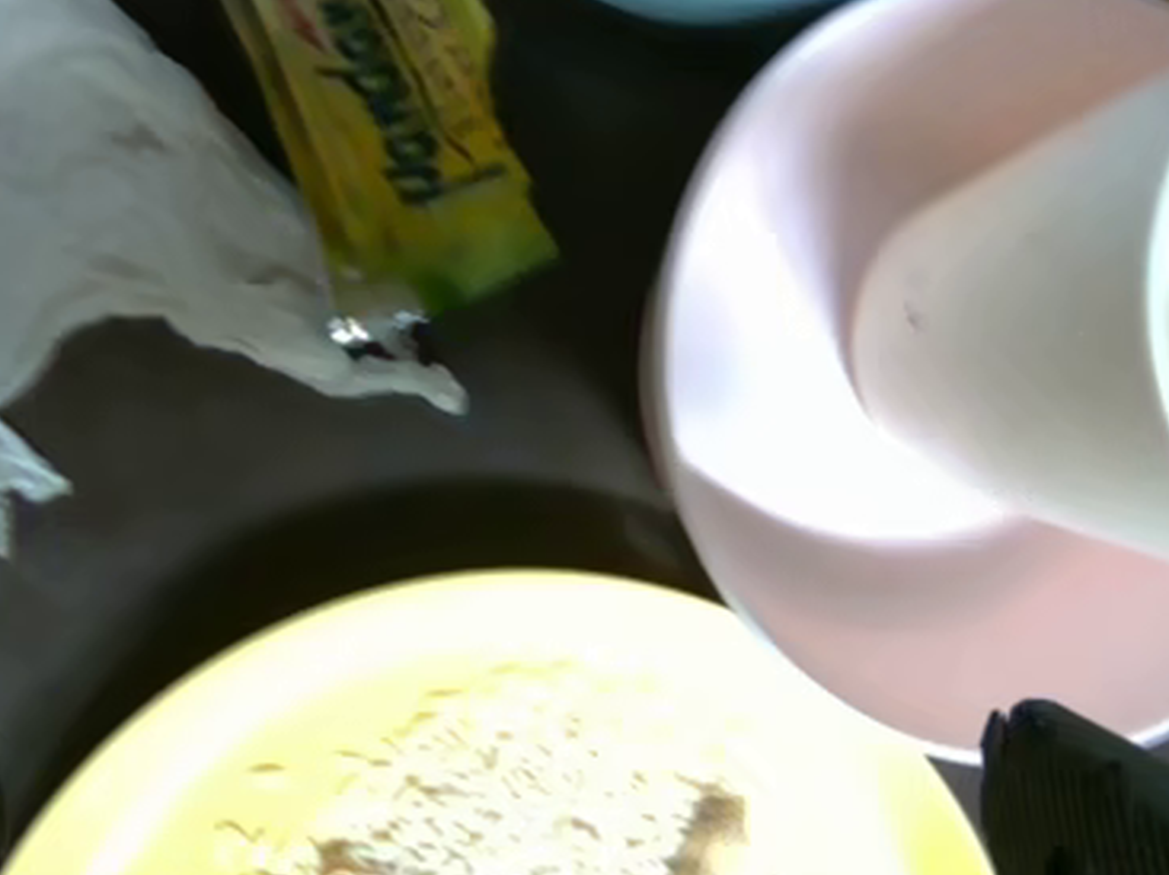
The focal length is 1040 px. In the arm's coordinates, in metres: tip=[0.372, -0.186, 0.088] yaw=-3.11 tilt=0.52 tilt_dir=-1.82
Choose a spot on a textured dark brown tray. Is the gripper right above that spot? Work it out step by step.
Textured dark brown tray: at (266, 499)
Spot straight below the gripper: (398, 623)
Error right in the picture: about -0.022 m
Error up in the picture: about 0.019 m
Picture right, in the arm's axes = (cos(yaw), sin(yaw)) = (cos(-3.11), sin(-3.11)) = (-1.000, -0.032)
Picture up, in the arm's axes = (-sin(yaw), cos(yaw)) = (0.032, -1.000)
Move = error right * picture right + error up * picture up = -0.022 * (-1.000, -0.032) + 0.019 * (0.032, -1.000) = (0.023, -0.018) m
Target = tip + move = (0.372, -0.186) + (0.023, -0.018) = (0.395, -0.204) m
Length of the move = sqrt(0.023^2 + (-0.018)^2) = 0.029 m
Lined up (within 0.02 m)? 0.029 >= 0.02, so no
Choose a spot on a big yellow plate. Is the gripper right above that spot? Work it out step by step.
Big yellow plate: at (119, 867)
Spot straight below the gripper: (398, 623)
Error right in the picture: about -0.046 m
Error up in the picture: about -0.044 m
Picture right, in the arm's axes = (cos(yaw), sin(yaw)) = (cos(-3.11), sin(-3.11)) = (-1.000, -0.032)
Picture up, in the arm's axes = (-sin(yaw), cos(yaw)) = (0.032, -1.000)
Move = error right * picture right + error up * picture up = -0.046 * (-1.000, -0.032) + (-0.044) * (0.032, -1.000) = (0.045, 0.045) m
Target = tip + move = (0.372, -0.186) + (0.045, 0.045) = (0.417, -0.141) m
Length of the move = sqrt(0.045^2 + 0.045^2) = 0.064 m
Lined up (within 0.02 m)? 0.064 >= 0.02, so no
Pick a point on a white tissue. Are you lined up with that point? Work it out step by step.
White tissue: at (17, 186)
Spot straight below the gripper: (398, 623)
Error right in the picture: about -0.059 m
Error up in the picture: about 0.067 m
Picture right, in the arm's axes = (cos(yaw), sin(yaw)) = (cos(-3.11), sin(-3.11)) = (-1.000, -0.032)
Picture up, in the arm's axes = (-sin(yaw), cos(yaw)) = (0.032, -1.000)
Move = error right * picture right + error up * picture up = -0.059 * (-1.000, -0.032) + 0.067 * (0.032, -1.000) = (0.061, -0.065) m
Target = tip + move = (0.372, -0.186) + (0.061, -0.065) = (0.433, -0.251) m
Length of the move = sqrt(0.061^2 + (-0.065)^2) = 0.089 m
Lined up (within 0.02 m)? 0.089 >= 0.02, so no
